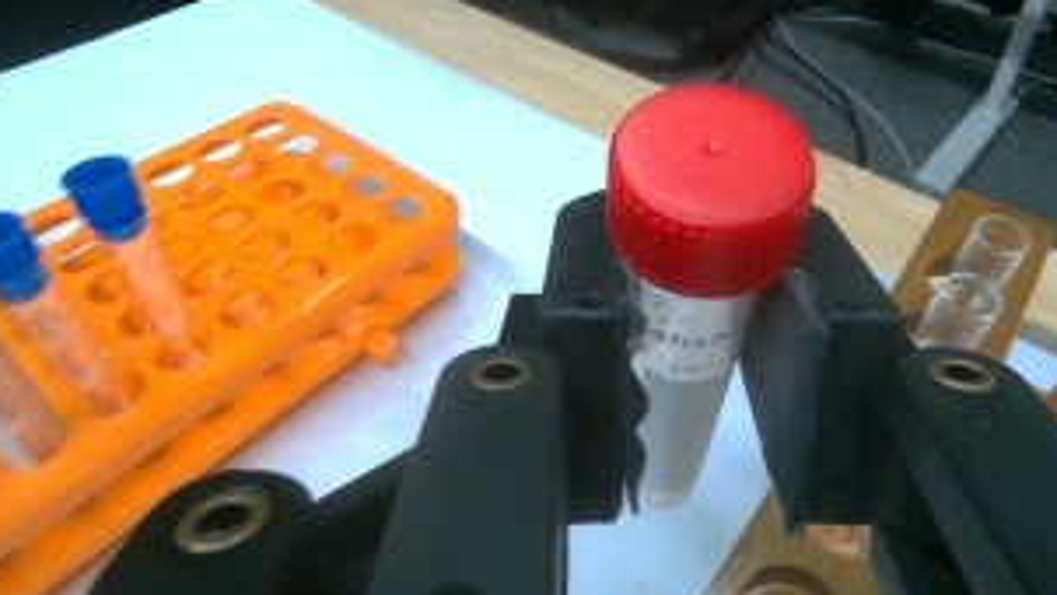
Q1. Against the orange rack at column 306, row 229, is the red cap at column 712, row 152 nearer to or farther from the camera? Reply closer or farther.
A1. closer

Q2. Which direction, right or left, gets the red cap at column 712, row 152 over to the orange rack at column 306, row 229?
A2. left

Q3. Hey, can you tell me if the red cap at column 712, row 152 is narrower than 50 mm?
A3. yes

